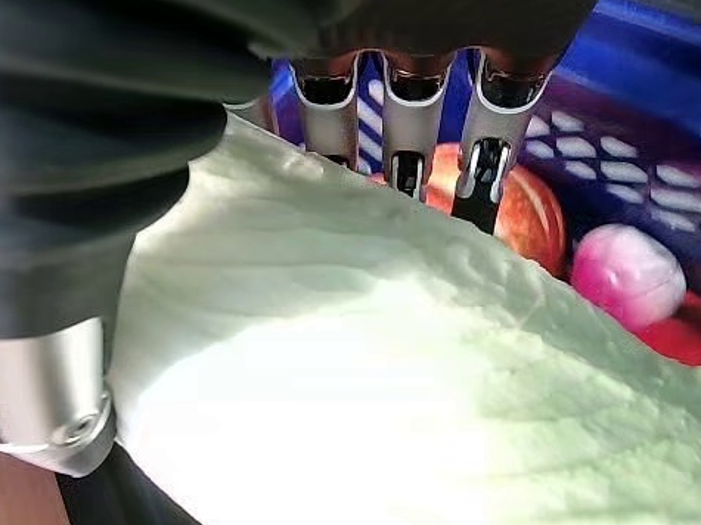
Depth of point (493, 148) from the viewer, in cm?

13.3cm

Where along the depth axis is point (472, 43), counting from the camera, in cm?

8.4cm

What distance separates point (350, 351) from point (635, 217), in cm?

25.1cm

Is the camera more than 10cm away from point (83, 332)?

No

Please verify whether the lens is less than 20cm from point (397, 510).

Yes

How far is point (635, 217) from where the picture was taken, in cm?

26.9cm

